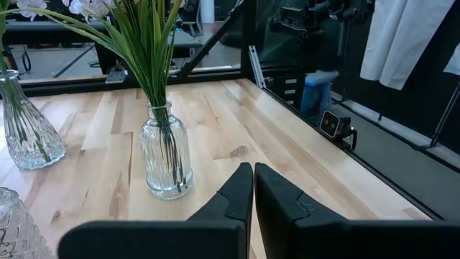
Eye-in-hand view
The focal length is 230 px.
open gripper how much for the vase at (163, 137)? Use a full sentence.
The vase at (163, 137) has a width of 5.8 cm.
